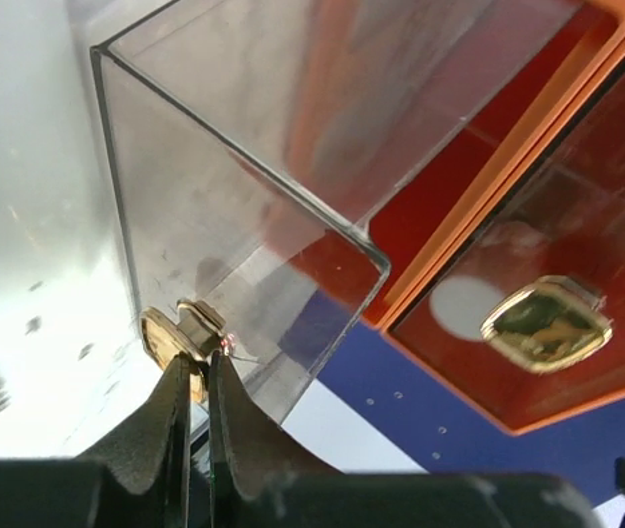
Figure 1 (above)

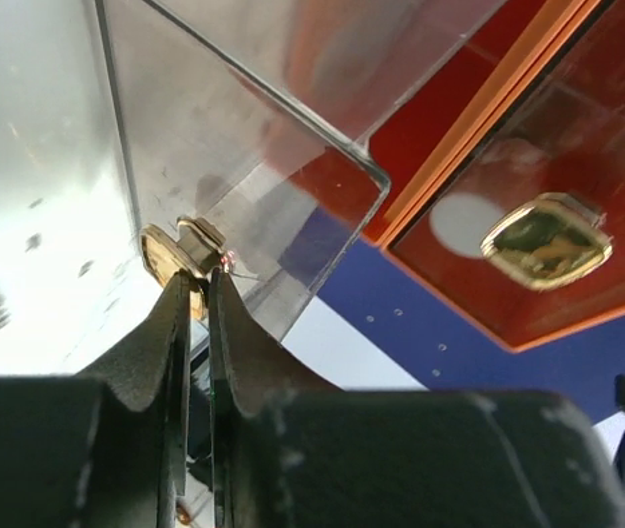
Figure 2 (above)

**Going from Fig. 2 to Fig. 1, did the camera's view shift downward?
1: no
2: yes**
1

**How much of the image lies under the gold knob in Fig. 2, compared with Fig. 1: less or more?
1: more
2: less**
1

